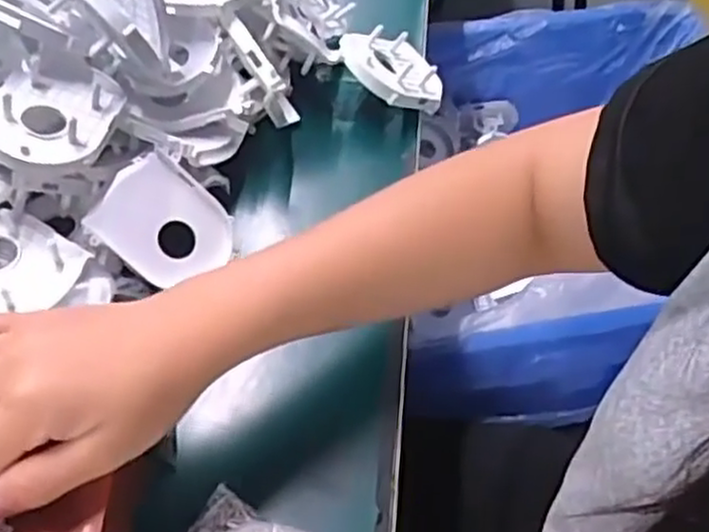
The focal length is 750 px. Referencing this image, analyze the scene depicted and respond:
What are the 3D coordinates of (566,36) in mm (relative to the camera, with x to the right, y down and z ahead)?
(239, -259, 845)

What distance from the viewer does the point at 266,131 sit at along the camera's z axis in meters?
0.526

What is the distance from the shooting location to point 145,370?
0.305 metres

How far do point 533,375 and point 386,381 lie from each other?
274mm

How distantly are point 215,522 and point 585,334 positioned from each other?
39.1cm

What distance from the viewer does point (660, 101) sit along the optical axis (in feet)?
1.048

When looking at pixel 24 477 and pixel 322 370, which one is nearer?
pixel 24 477

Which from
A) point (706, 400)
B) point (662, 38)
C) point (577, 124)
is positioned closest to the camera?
point (706, 400)

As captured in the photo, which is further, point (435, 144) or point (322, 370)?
point (435, 144)

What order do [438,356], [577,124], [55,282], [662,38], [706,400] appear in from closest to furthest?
[706,400] → [577,124] → [55,282] → [438,356] → [662,38]

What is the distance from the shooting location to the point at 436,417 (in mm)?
664

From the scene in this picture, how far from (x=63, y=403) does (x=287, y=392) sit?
18.0 cm

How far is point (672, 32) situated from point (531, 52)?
0.155 meters

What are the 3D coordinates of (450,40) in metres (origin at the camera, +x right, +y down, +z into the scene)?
(0.108, -0.253, 0.840)

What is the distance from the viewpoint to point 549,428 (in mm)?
676

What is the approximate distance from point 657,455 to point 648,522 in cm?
2.4

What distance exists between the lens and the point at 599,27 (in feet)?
2.766

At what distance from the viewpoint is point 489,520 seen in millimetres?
664

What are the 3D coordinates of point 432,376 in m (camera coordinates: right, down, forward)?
(0.067, 0.095, 0.642)

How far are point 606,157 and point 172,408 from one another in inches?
8.68

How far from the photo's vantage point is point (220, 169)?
1.605 feet

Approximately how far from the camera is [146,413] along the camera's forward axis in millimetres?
307
